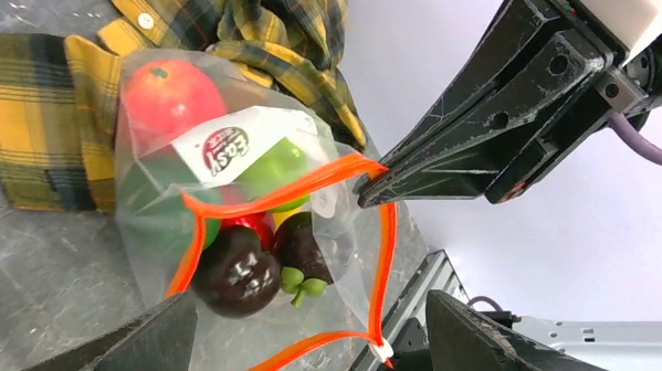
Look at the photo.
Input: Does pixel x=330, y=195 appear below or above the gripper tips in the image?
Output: above
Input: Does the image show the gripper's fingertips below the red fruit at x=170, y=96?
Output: yes
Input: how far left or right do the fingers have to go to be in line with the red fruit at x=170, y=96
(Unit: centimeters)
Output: left by 9.6 cm
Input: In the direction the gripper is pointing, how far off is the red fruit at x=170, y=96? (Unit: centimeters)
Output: about 18.7 cm
